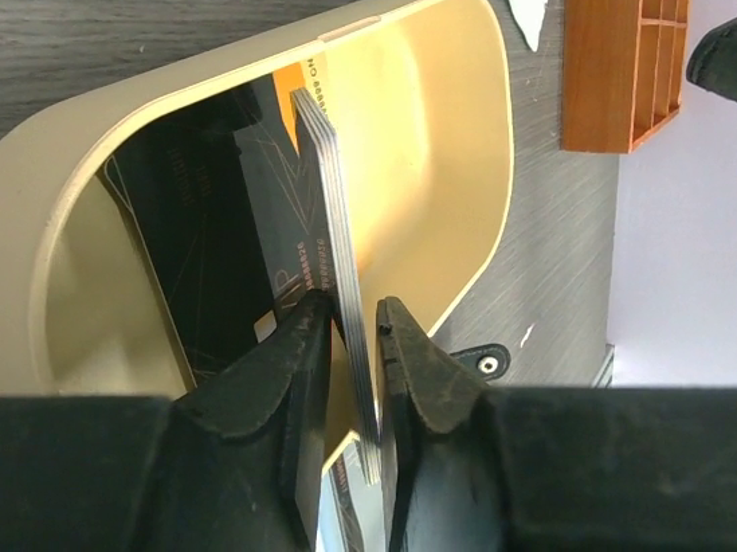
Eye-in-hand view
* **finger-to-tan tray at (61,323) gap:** 7 centimeters
